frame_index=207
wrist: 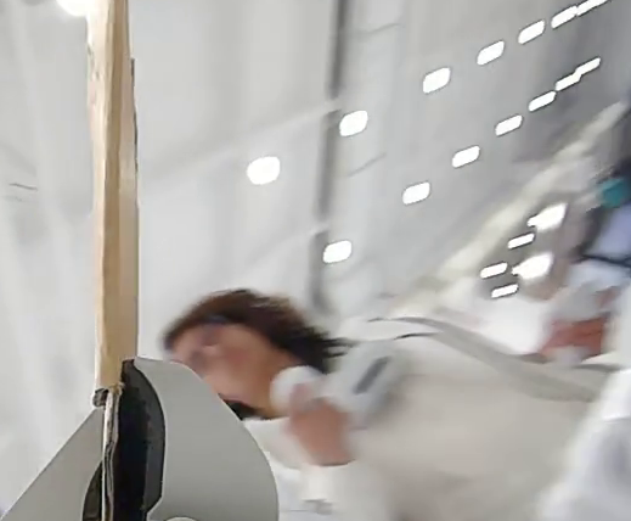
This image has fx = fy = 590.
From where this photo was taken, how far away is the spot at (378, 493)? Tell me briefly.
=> Around 828 millimetres.
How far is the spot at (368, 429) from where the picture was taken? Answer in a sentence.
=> Its depth is about 879 millimetres.
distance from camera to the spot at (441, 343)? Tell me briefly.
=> 962 millimetres from the camera.
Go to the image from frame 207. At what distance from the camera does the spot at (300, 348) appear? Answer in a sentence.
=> It's 1013 millimetres away.
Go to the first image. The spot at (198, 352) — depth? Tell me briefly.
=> Approximately 960 millimetres.
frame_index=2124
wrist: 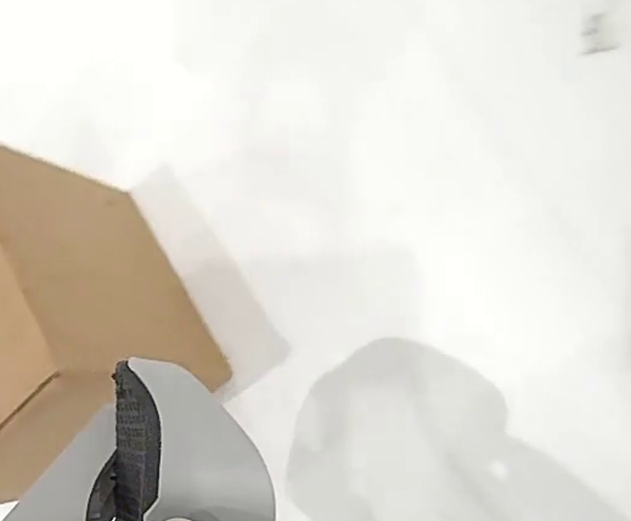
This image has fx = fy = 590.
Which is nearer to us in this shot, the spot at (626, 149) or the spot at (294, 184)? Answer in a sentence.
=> The spot at (626, 149) is nearer.
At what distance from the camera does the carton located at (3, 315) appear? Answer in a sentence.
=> It's about 119 millimetres away.
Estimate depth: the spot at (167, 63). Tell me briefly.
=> About 210 millimetres.
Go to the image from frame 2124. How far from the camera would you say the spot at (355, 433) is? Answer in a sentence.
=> Its depth is about 166 millimetres.
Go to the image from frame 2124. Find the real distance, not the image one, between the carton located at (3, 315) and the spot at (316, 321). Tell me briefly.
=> Approximately 90 millimetres.
